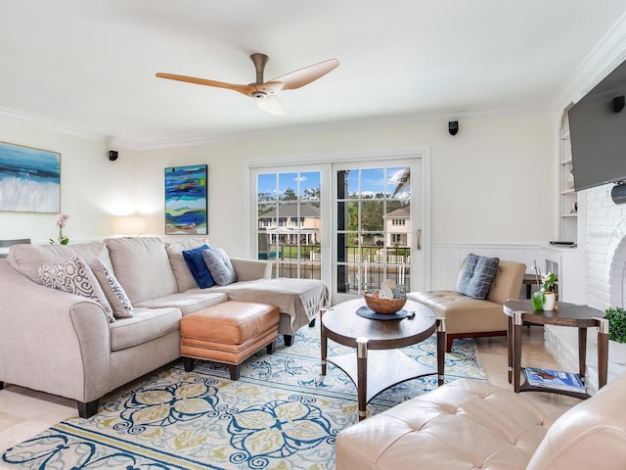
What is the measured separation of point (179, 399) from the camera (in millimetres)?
2172

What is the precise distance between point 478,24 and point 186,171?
415 centimetres

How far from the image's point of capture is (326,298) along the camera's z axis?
12.0 feet

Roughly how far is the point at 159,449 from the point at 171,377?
0.86 metres

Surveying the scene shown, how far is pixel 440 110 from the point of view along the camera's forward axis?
396 centimetres

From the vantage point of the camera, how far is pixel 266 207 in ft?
16.3

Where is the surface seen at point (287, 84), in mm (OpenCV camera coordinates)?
(-181, -1048, 2520)

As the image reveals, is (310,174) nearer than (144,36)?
No

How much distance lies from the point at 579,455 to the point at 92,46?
10.8 ft

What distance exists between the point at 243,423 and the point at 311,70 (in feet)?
6.94

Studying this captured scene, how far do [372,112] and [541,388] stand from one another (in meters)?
3.05

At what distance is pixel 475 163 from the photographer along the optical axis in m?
3.98

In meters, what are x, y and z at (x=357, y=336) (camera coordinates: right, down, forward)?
(0.24, 0.55, 1.95)

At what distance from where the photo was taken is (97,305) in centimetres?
202

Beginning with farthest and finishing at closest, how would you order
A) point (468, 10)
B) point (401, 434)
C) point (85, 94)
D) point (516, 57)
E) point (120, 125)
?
point (120, 125) → point (85, 94) → point (516, 57) → point (468, 10) → point (401, 434)

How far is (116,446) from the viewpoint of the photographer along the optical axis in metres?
1.70

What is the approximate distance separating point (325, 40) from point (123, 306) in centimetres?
224

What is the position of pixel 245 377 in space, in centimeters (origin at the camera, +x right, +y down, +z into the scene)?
(-47, 98, 250)

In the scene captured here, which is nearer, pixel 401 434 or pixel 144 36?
pixel 401 434

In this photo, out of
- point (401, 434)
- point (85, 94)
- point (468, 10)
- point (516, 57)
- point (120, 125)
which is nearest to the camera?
point (401, 434)

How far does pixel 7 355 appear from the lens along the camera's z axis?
2.17m

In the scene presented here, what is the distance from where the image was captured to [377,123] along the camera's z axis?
431 centimetres

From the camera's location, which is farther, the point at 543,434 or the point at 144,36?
the point at 144,36
